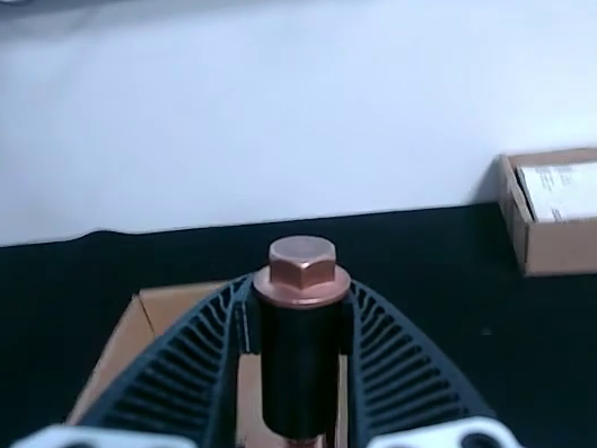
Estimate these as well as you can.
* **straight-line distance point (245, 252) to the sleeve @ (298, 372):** 347mm.
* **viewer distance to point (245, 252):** 465mm.
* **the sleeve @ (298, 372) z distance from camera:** 122mm.
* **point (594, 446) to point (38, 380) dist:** 362mm.
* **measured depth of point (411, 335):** 105mm.
